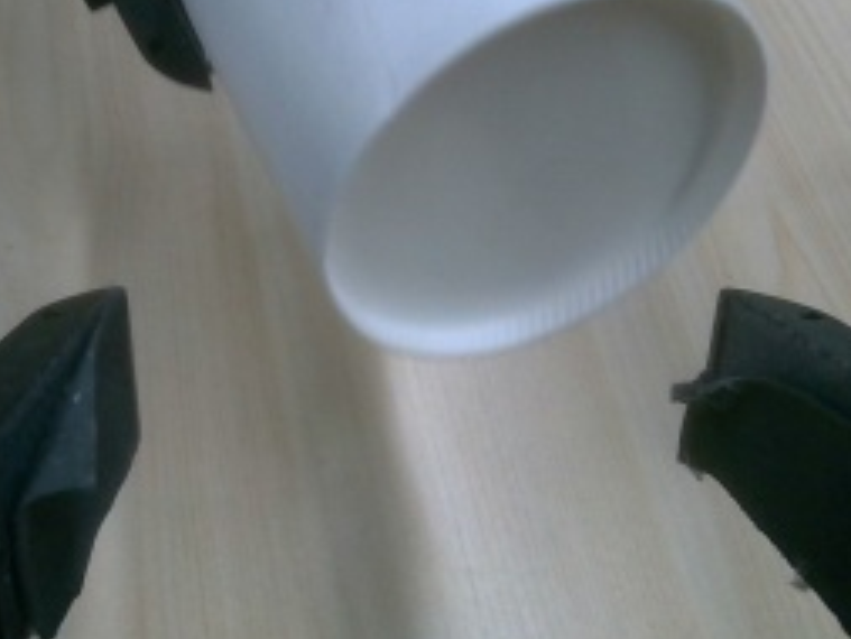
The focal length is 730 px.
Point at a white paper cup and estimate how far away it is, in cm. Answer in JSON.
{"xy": [455, 35], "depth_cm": 6.8}
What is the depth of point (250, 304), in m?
0.176
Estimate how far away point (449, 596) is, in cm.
15.7
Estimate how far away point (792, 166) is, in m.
0.219
